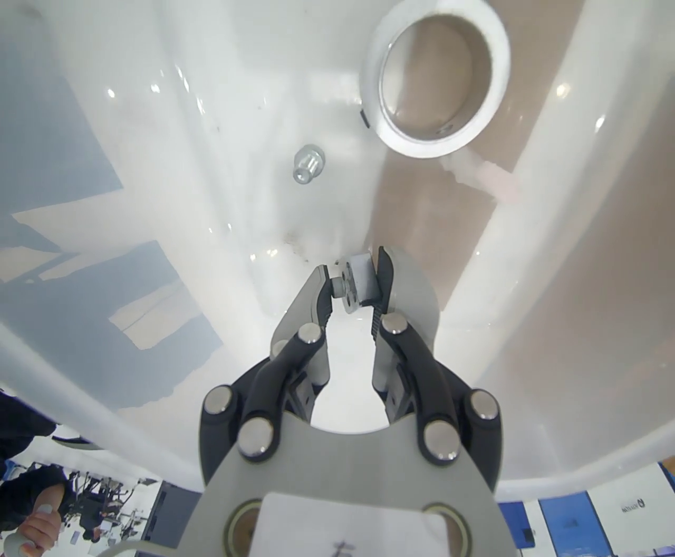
Query: How far away from the viewer does the small square metal plate near (359, 274) sit?
1) 13 mm 2) 57 mm 3) 28 mm 4) 118 mm
Result: 4
Query: Need to know how much deeper pixel (176, 182) is than pixel (300, 40).
1) 15 mm 2) 31 mm
Result: 2
Query: Depth to the silver bolt near (308, 162), please.
1) 35 mm 2) 113 mm 3) 63 mm
Result: 2
Query: Would pixel (494, 371) be farther from the viewpoint than pixel (607, 209)?
1) No 2) Yes
Result: 2
Query: How far does pixel (441, 190) lie from the point of view of this shot?
1) 178 mm 2) 123 mm
Result: 2
Query: Measure how far the small square metal plate near (359, 274) and the silver bolt near (308, 162) are from each other.
1) 56 mm 2) 39 mm 3) 27 mm 4) 19 mm
Result: 1
Query: If I'm looking through this camera, how far away is pixel (138, 476)?
1) 1861 mm 2) 982 mm 3) 3526 mm
Result: 3
